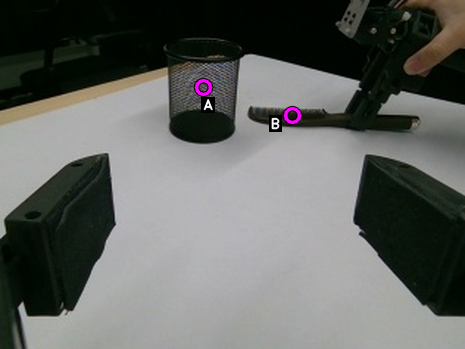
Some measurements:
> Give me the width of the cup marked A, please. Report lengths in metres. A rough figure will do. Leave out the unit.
0.08
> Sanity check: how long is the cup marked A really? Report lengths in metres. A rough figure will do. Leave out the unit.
0.13
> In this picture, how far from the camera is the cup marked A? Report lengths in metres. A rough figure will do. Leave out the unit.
0.34
